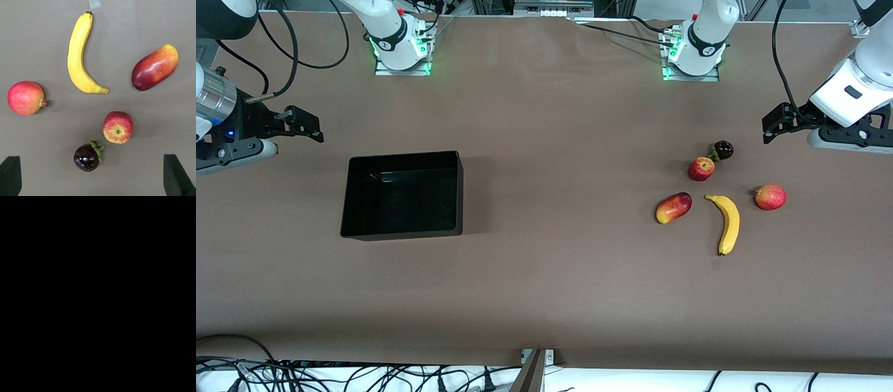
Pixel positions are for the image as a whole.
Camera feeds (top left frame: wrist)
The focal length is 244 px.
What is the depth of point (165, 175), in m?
0.155
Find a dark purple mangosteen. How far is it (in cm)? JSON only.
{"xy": [88, 156], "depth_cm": 54.5}
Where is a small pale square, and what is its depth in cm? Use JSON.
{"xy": [94, 2], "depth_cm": 55.4}
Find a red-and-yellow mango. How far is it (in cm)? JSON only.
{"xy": [155, 67], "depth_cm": 50.8}
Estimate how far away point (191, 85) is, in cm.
56.5
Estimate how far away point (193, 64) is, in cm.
55.9
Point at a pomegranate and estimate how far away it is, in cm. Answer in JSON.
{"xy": [26, 98], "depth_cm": 52.3}
